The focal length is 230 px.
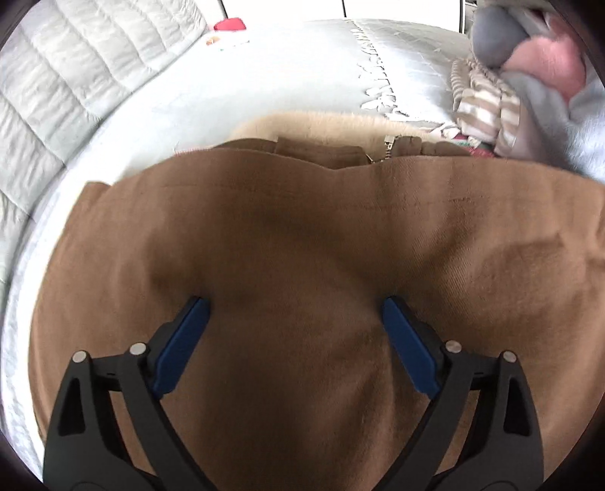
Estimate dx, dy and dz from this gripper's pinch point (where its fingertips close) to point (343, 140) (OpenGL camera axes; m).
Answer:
(0.031, 0.095, -0.002)

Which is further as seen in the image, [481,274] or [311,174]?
[311,174]

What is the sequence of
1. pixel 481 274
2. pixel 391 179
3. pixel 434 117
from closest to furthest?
pixel 481 274, pixel 391 179, pixel 434 117

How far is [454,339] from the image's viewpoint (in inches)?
2.90

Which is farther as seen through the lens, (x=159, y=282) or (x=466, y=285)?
(x=159, y=282)

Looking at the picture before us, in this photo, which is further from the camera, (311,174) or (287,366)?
(311,174)

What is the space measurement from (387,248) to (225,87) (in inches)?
14.69

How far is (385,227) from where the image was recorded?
9.6cm

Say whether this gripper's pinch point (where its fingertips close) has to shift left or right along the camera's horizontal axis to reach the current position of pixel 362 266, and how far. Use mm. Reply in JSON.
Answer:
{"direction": "right", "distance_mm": 30}

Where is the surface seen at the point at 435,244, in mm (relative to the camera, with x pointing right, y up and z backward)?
(61, -3, -86)

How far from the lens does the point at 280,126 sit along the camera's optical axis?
14.4 cm

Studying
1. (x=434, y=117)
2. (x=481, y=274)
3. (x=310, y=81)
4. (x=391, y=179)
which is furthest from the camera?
(x=310, y=81)

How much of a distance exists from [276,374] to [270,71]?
410mm

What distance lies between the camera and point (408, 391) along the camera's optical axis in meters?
0.073

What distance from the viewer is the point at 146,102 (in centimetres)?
38.8

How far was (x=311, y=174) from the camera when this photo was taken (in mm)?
107

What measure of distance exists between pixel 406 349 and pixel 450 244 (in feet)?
0.156

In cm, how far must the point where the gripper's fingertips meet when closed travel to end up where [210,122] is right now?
25.0

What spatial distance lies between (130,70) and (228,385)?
2.536 feet

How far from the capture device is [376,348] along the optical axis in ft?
0.282

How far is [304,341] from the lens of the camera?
9.0 cm

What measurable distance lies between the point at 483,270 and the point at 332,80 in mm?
299

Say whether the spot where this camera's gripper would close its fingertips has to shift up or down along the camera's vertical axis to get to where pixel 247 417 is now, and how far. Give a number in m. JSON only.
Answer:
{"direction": "down", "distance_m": 0.046}

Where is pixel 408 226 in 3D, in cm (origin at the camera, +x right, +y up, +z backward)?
(5.0, 0.5, -9.2)

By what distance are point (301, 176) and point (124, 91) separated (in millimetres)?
663

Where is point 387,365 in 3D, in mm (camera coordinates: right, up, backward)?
(40, -54, -82)

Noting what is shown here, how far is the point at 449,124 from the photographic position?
17.9 cm
